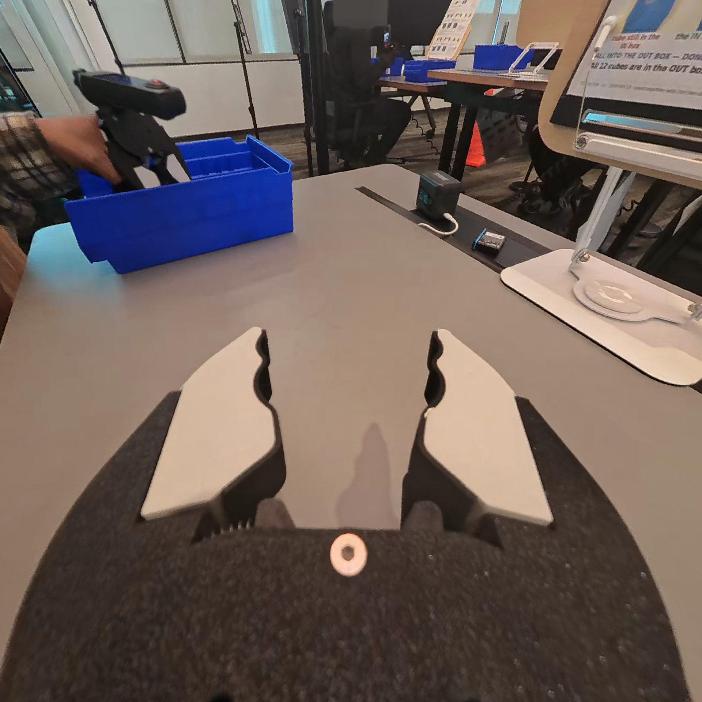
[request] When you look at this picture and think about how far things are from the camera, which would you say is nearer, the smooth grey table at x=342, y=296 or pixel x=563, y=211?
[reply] It's the smooth grey table at x=342, y=296.
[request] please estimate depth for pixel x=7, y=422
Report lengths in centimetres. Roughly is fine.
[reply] I'd estimate 26 cm.
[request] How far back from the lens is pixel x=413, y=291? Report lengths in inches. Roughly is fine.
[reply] Roughly 15 in from the viewpoint.
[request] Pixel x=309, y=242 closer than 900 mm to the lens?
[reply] yes
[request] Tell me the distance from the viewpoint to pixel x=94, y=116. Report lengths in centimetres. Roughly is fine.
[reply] It's roughly 36 cm from the lens.
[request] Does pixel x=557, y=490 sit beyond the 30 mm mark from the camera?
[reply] yes
